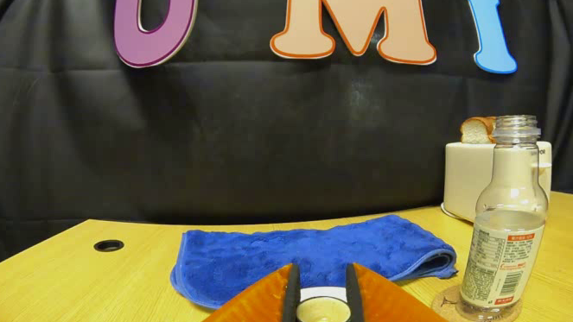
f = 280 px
Of the spot at <248, 252> and the spot at <266, 77>, which has the smaller depth?
The spot at <248, 252>.
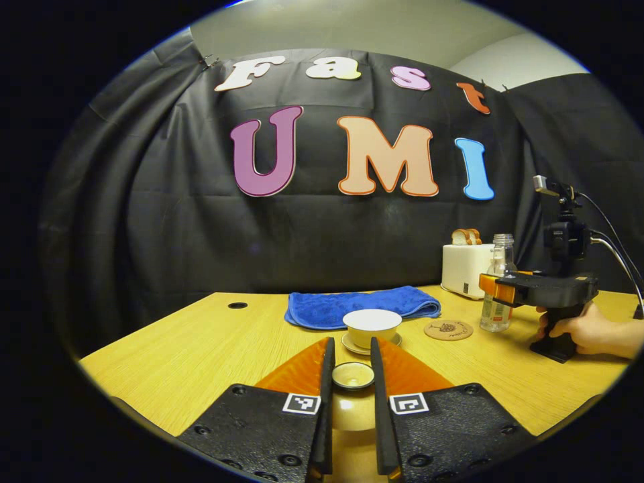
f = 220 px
Of the coaster at <449, 329> and the table at <193, 362>, which has the smaller depth?
The table.
